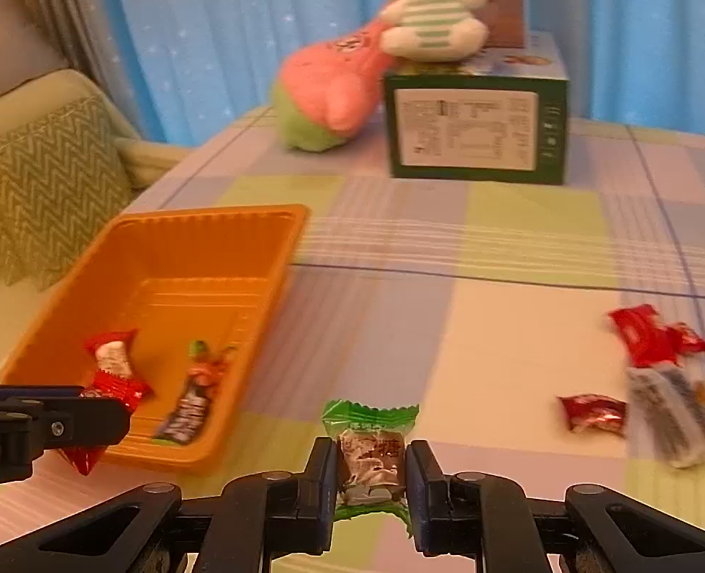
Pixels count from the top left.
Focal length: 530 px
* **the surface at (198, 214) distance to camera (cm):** 49
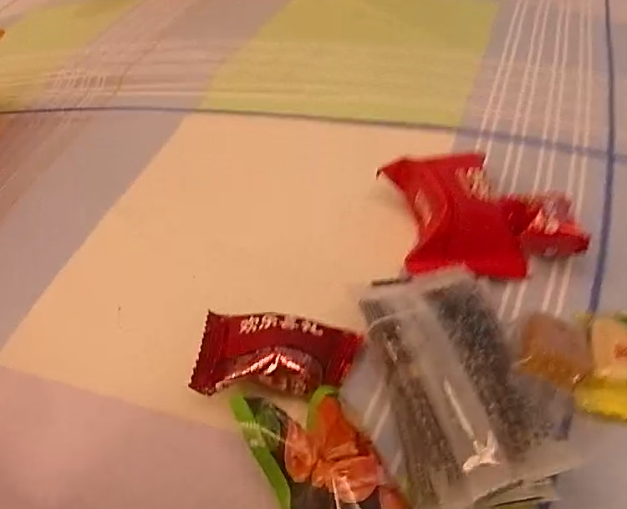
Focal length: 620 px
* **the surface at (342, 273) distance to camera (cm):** 24
